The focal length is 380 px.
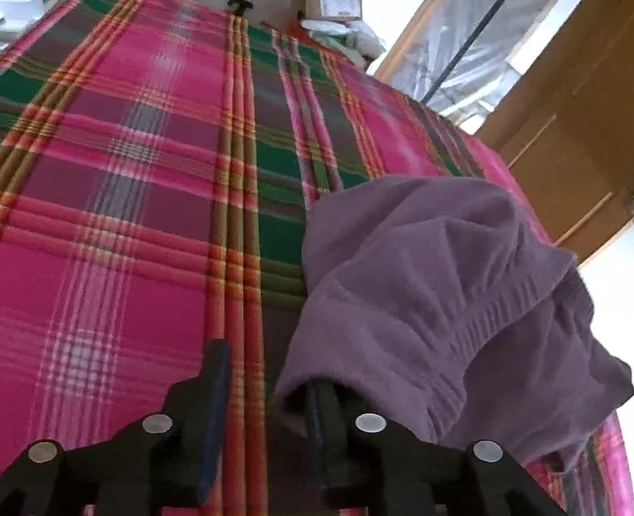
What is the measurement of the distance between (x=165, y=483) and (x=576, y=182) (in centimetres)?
173.5

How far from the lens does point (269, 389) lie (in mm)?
177

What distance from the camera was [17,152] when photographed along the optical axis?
16.8 centimetres

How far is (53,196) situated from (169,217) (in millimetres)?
69

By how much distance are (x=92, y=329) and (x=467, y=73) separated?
2087mm

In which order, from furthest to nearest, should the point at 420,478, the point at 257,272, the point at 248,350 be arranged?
1. the point at 257,272
2. the point at 248,350
3. the point at 420,478

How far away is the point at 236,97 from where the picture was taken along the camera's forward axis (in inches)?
12.42

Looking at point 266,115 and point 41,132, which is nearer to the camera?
point 41,132

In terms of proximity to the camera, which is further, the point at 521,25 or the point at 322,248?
the point at 521,25

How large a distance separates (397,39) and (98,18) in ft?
4.29

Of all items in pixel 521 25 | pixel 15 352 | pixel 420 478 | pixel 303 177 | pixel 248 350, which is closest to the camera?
pixel 420 478

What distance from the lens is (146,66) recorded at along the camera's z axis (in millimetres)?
280

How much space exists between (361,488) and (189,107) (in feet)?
0.93

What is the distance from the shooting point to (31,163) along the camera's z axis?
0.559 ft

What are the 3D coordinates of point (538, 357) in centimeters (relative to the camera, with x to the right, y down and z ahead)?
(14.0, 6.1, 20.6)

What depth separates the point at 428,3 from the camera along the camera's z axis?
3.876ft

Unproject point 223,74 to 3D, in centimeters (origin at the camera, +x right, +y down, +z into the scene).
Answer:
(-8.6, -17.7, 33.3)

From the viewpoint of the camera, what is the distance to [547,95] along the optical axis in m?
1.53

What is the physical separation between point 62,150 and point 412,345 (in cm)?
21.7

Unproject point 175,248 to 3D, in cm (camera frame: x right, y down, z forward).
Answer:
(-7.5, -0.5, 19.5)

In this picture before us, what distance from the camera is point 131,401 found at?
0.14 meters

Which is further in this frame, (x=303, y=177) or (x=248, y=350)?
(x=303, y=177)

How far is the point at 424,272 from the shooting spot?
0.521ft
